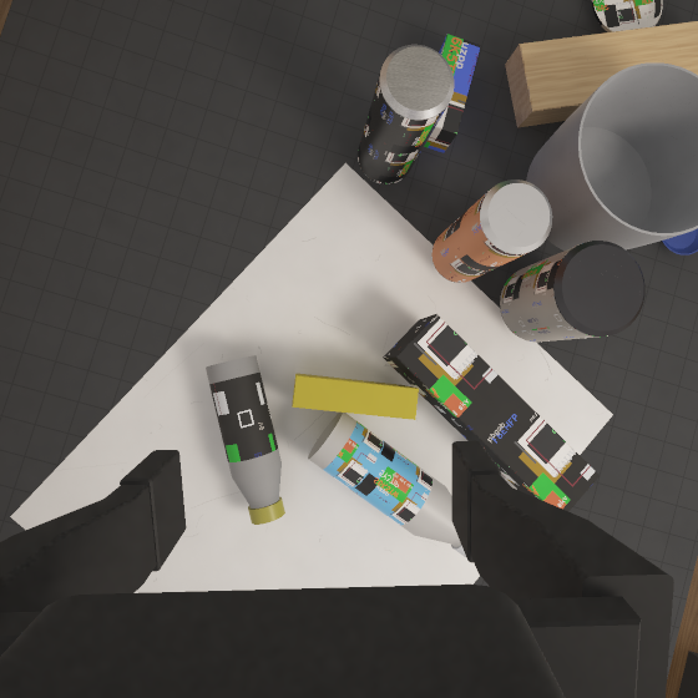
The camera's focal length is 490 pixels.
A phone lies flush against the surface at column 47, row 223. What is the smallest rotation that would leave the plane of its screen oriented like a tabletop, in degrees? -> Approx. 0°.
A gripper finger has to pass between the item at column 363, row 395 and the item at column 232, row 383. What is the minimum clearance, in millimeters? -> Approx. 21 millimetres.
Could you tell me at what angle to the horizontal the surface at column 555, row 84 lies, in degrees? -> Approx. 0°.
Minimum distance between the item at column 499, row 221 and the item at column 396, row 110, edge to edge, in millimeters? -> Approx. 63 millimetres.
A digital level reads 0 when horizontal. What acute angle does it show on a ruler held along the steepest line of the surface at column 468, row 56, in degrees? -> Approx. 0°.
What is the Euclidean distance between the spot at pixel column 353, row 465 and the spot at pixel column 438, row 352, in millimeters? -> Approx. 117 millimetres.
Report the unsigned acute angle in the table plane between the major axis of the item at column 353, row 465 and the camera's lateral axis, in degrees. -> Approx. 36°.
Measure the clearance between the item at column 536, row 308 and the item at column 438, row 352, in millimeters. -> Approx. 55 millimetres.
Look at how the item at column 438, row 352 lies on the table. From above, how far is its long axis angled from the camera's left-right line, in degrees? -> Approx. 44°.
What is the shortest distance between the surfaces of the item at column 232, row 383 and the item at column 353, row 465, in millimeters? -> Approx. 23 millimetres.
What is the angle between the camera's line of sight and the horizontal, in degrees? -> Approx. 84°.
